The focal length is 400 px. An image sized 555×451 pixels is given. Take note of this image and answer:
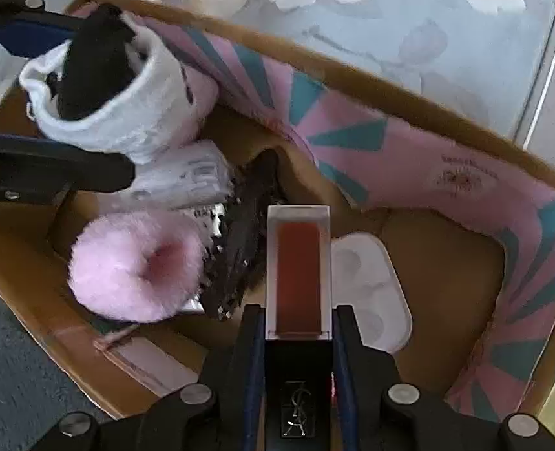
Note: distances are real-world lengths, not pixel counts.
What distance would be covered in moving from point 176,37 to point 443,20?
197 millimetres

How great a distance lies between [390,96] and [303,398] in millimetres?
113

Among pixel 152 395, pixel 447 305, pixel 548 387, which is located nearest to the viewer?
pixel 548 387

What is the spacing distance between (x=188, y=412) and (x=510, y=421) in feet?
0.221

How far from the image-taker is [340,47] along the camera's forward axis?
0.270 m

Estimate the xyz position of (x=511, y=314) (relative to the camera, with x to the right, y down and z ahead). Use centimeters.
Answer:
(11.3, 4.5, 16.6)

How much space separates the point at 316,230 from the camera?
121 millimetres

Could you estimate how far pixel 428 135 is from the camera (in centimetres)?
14.3

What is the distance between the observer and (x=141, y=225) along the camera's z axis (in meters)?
0.177

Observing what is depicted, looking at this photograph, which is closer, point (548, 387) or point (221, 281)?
point (548, 387)

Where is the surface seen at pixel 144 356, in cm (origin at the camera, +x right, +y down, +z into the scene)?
(-6.5, 6.4, 18.0)

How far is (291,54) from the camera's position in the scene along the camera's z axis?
15.5 centimetres

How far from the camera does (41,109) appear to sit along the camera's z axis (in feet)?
0.418

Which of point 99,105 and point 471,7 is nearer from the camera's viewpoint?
point 99,105

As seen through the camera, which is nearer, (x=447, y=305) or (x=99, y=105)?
(x=99, y=105)

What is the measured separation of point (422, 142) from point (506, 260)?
104mm

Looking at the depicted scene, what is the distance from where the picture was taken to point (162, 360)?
0.601 feet

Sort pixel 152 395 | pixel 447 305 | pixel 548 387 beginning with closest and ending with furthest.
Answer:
pixel 548 387
pixel 152 395
pixel 447 305

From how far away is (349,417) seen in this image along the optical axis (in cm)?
7.9

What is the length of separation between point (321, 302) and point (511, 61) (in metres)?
0.242

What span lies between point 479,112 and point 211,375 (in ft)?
0.765

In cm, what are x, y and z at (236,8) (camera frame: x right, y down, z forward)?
(-3.5, -17.7, 29.2)

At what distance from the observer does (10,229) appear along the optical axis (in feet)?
0.764
